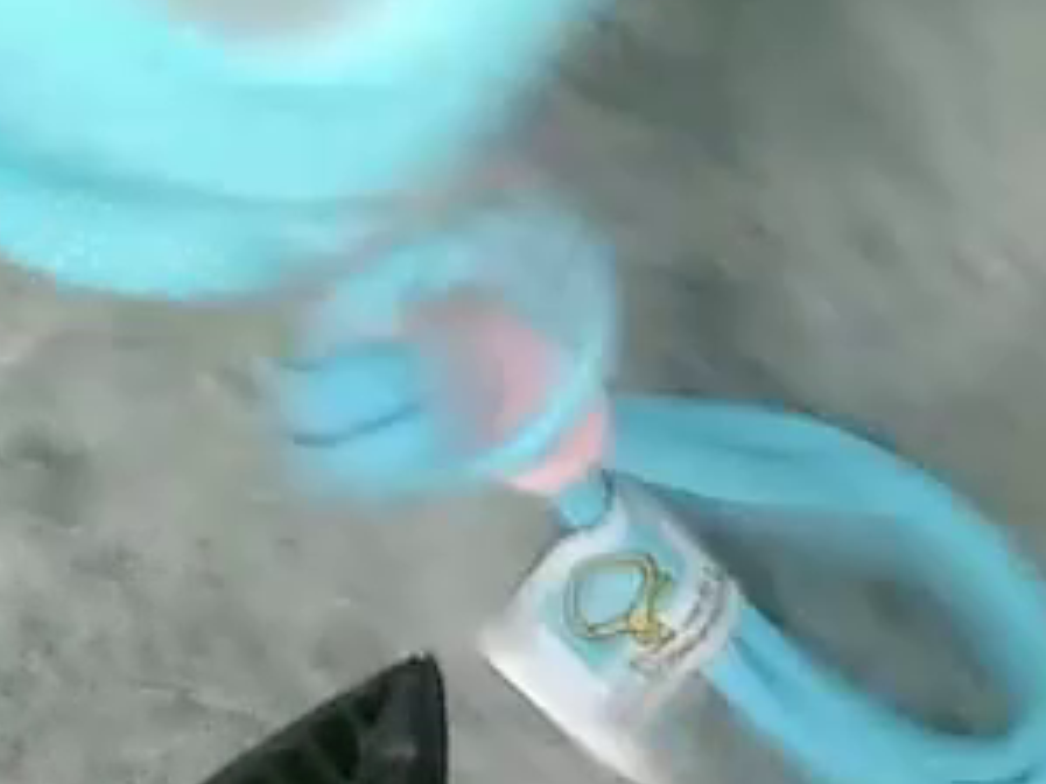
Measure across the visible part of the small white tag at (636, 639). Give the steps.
True span: about 2.8 cm
Edge pixels: (561, 724), (710, 556)
Span in pixels = sqrt((710 - 561)^2 + (724 - 556)^2) = 225 px
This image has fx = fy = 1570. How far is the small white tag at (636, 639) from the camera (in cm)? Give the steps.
Depth = focal length * true span / span in pixels = 1570 * 2.8 / 225 = 19.5 cm
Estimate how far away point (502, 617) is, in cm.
19.4
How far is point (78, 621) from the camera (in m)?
0.19
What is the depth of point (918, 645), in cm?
20.0
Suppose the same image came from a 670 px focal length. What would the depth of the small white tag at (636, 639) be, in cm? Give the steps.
Depth = focal length * true span / span in pixels = 670 * 2.8 / 225 = 8.3 cm
